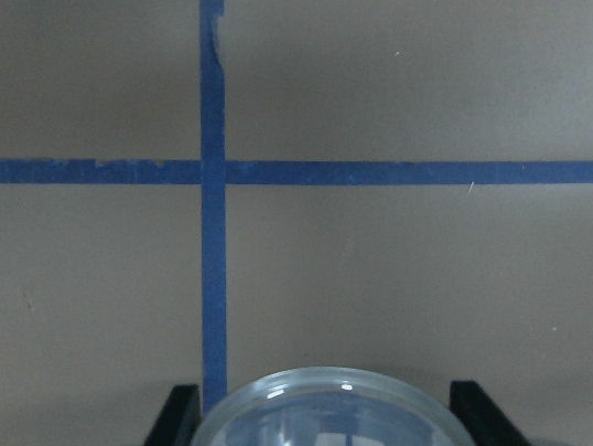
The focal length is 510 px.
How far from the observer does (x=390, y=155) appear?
0.708 feet

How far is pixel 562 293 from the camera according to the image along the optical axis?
0.746 ft

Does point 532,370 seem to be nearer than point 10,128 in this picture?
No

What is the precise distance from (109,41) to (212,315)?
117mm

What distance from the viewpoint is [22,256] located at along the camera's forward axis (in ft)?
0.652

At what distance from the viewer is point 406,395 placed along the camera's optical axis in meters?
0.186

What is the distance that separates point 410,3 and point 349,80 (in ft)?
0.137

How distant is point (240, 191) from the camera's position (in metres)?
0.208

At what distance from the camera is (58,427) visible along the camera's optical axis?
0.202 meters

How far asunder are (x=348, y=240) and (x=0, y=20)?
163 mm

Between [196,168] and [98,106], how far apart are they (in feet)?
0.149

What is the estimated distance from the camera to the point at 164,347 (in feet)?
0.676

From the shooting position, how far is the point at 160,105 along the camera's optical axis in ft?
0.668

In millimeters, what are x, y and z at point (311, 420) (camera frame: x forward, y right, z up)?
(178, 5, -68)

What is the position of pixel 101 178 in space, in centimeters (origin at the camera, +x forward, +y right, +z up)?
(20.2, -7.7, 1.8)

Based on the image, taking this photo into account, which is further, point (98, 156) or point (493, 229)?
point (493, 229)

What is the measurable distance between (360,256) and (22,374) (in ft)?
0.471

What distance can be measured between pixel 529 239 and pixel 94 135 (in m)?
0.188

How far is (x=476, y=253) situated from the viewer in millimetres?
222

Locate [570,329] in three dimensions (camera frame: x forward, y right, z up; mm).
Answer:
(228, 121, -47)
